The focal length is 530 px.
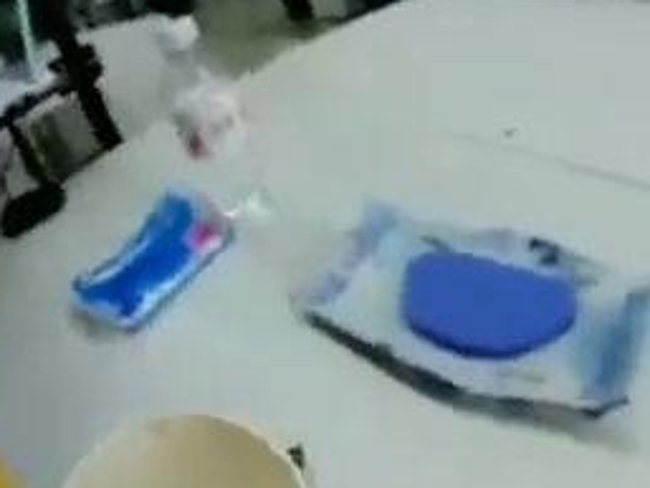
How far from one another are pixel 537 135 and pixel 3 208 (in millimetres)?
639

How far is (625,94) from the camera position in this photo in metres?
0.483

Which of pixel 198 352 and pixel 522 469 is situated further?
pixel 198 352

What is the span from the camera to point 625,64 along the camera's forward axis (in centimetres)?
54.5

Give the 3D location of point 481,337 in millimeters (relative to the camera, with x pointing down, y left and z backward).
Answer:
(49, -84, -276)

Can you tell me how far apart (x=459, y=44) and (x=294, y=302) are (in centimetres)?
52.4

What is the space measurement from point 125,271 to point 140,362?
8.8 centimetres

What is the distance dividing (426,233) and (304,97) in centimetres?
38.1

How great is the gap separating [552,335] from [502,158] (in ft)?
0.704

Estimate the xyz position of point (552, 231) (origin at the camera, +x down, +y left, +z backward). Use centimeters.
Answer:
(-1.0, -15.7, -34.8)

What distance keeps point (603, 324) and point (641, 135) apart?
25.4 centimetres

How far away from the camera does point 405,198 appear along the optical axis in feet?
1.403

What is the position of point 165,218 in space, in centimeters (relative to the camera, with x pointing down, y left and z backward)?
(-2.2, 13.3, -43.4)

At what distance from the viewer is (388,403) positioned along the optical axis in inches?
10.78

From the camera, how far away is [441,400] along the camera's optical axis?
0.265 meters

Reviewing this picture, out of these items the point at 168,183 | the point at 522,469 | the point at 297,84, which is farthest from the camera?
the point at 297,84

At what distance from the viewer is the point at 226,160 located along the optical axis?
1.429 feet

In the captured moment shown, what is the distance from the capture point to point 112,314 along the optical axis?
38.2 cm

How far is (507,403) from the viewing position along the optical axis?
0.829 ft

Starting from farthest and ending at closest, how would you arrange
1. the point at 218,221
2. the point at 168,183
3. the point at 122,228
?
the point at 168,183 > the point at 122,228 > the point at 218,221

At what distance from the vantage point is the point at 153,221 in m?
0.434

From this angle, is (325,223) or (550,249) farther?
(325,223)

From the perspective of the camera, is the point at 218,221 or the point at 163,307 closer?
the point at 163,307
